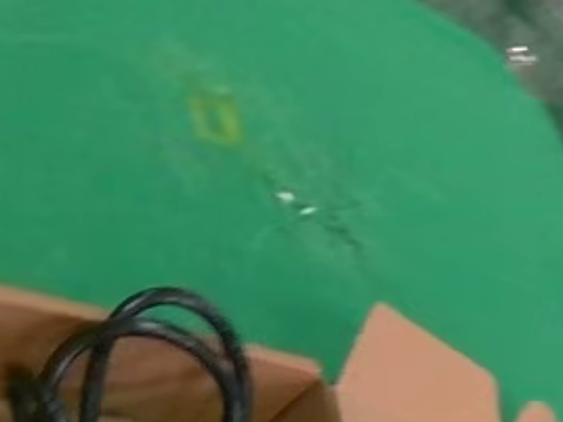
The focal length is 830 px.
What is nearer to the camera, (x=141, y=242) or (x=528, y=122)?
(x=141, y=242)

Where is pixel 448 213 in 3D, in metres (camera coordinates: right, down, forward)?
(0.120, 0.003, 0.600)

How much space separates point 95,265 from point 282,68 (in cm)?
26.5

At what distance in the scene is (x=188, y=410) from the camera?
1.074ft

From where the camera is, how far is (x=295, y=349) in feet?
1.34

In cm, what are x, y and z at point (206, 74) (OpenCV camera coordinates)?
(-4.6, -8.3, 52.3)

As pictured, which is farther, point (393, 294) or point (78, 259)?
point (393, 294)

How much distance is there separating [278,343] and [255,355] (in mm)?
94

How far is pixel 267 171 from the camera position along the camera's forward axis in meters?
0.50

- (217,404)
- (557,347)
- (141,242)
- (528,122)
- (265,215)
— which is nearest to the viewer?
(217,404)

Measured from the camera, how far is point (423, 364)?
15.43 inches

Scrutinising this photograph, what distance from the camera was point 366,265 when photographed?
0.49 m

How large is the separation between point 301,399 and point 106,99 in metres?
0.20

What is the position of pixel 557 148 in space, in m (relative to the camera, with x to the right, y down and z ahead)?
(0.270, -0.060, 0.818)

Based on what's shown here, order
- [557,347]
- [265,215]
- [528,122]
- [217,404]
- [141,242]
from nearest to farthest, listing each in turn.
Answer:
1. [217,404]
2. [141,242]
3. [265,215]
4. [557,347]
5. [528,122]

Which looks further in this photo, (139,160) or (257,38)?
(257,38)

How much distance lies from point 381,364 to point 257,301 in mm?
82

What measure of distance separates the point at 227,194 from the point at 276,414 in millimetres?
152

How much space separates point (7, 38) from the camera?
1.415ft

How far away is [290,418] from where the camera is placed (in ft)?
1.11

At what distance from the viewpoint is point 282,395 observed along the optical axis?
332 millimetres

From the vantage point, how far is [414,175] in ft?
1.99

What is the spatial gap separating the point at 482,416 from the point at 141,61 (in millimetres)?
277
